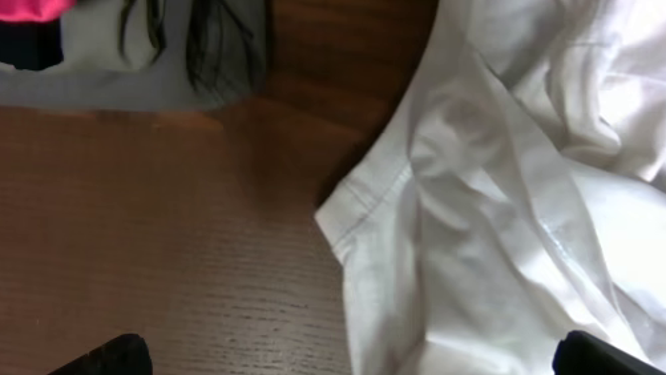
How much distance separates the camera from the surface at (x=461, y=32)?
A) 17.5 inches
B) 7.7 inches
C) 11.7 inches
B
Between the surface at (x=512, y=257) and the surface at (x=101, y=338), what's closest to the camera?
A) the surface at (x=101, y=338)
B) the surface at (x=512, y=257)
B
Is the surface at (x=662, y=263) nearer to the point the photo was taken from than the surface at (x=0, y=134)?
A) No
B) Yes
B
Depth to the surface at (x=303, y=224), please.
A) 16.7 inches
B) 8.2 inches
B
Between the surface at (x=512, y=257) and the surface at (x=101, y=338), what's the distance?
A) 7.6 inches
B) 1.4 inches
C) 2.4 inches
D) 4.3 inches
A
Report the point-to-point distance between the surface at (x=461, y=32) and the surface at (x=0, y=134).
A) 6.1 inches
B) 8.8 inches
B
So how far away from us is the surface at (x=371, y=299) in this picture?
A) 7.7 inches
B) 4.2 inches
A
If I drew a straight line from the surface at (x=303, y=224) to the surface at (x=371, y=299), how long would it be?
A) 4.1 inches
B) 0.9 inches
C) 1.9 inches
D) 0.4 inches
C
